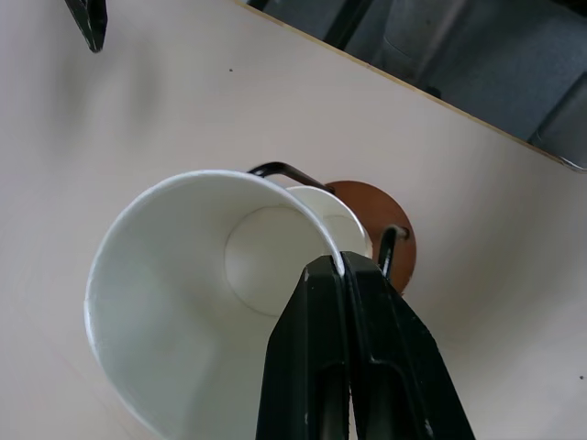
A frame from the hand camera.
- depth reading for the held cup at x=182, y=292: 131 mm
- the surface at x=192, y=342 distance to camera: 126 mm
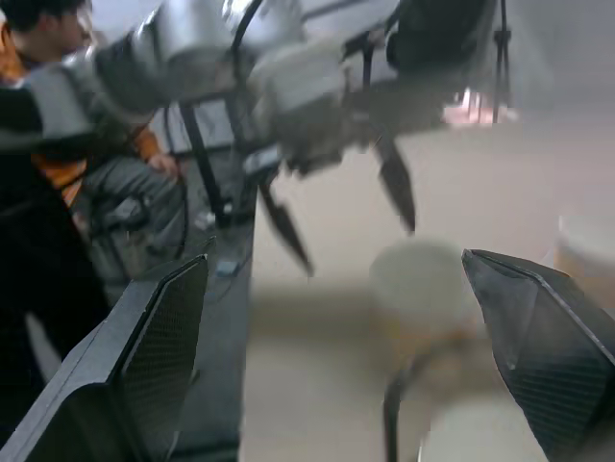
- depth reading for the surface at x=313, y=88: 229 mm
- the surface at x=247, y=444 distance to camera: 261 mm
